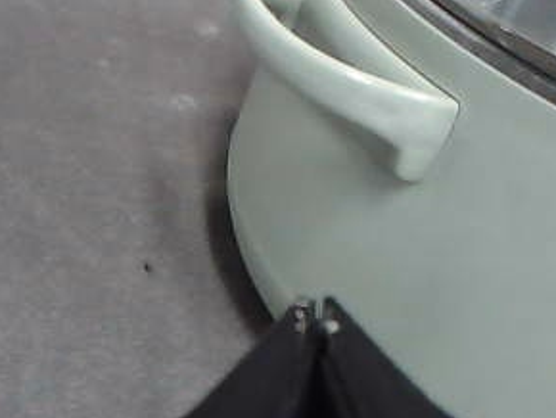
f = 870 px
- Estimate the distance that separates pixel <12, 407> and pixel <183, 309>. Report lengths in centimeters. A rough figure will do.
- 7 cm
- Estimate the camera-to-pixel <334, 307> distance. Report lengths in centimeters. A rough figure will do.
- 13 cm
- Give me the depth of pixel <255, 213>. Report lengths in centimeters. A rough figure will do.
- 29 cm
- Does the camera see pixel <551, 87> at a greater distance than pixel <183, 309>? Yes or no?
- No
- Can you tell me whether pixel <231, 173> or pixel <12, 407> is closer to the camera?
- Pixel <12, 407>
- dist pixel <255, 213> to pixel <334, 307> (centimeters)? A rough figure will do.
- 16 cm
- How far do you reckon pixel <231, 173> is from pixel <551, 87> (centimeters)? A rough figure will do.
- 14 cm
